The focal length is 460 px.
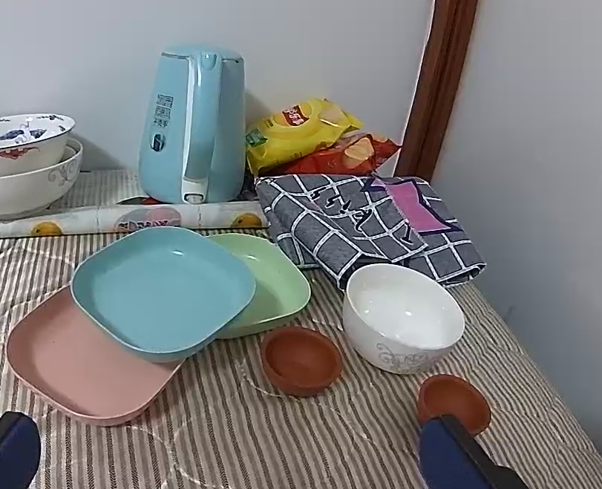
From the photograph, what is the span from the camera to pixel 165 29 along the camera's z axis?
1.949 feet

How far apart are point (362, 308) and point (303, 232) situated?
0.369ft

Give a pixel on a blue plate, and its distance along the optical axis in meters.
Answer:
(165, 291), 0.397 meters

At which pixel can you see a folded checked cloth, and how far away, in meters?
(373, 224), 0.583 meters

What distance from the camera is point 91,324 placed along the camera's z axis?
1.234 feet

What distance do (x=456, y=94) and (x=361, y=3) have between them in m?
0.233

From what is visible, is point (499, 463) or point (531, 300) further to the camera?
point (531, 300)

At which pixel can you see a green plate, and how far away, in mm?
(276, 280), 490 mm

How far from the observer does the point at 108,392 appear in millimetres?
327

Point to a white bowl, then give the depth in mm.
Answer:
(402, 317), 464 mm

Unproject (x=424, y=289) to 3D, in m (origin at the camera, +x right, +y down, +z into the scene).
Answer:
(0.131, 0.045, 0.469)

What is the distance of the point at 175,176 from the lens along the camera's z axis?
1.826 feet

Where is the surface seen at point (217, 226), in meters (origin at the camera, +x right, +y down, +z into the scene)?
(-0.103, -0.022, 0.560)

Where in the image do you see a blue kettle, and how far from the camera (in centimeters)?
(191, 135), 48.7 centimeters

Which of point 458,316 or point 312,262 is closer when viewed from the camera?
point 458,316

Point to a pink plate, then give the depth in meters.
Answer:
(83, 365), 0.343 meters

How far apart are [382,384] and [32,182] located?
1.416 ft

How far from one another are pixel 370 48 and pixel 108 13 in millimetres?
429

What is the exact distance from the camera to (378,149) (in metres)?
0.660

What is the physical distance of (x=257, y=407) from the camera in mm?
355

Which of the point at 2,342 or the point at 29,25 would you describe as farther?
the point at 29,25

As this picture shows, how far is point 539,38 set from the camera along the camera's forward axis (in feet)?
1.899

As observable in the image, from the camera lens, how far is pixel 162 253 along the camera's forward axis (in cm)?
42.6
